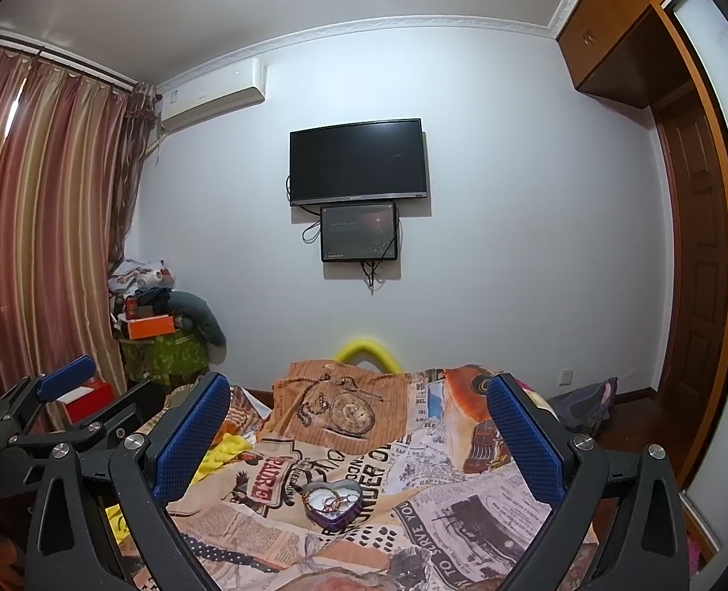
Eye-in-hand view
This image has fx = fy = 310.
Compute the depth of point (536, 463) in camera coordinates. approximately 82 millimetres
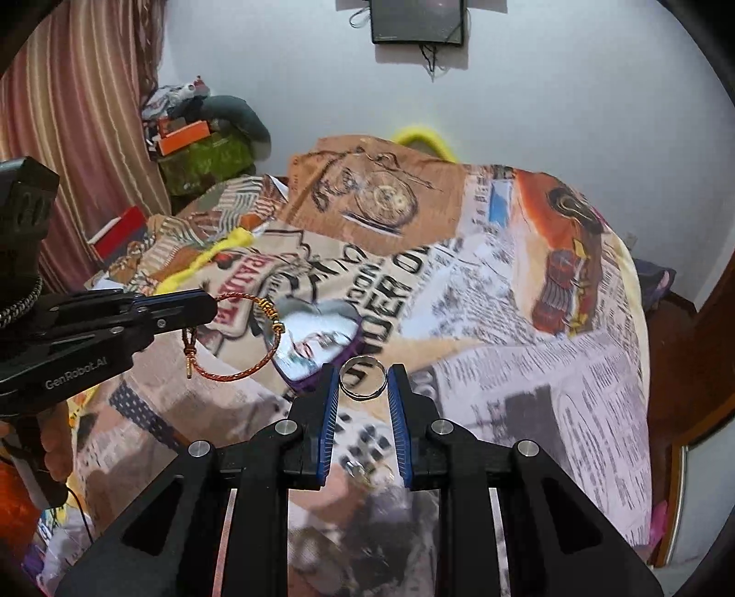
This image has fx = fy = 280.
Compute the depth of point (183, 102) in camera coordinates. approximately 1008 millimetres
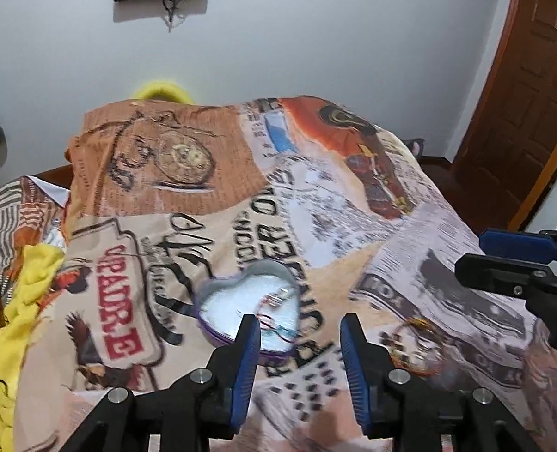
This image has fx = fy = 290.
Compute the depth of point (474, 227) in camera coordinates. approximately 1595 millimetres
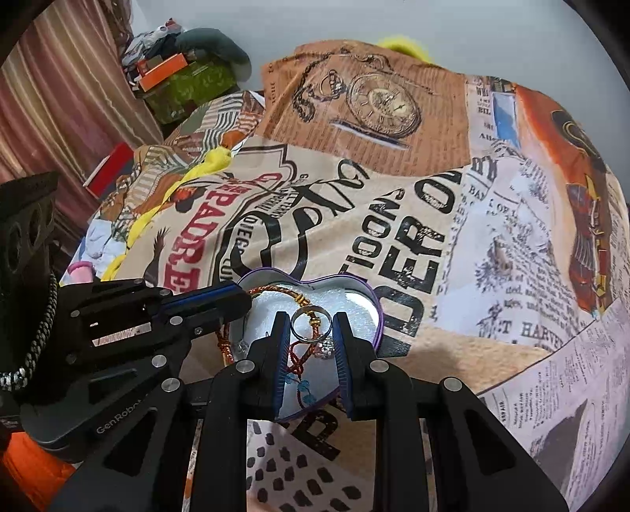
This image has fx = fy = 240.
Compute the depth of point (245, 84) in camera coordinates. approximately 1282 millimetres
